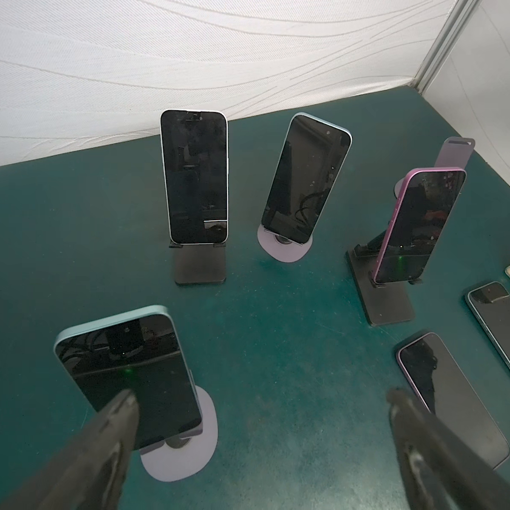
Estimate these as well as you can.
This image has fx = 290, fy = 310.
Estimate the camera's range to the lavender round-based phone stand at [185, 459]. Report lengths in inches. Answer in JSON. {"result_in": 11.9}
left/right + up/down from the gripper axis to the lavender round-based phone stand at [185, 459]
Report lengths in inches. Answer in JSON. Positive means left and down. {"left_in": 3.1, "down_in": 9.4}
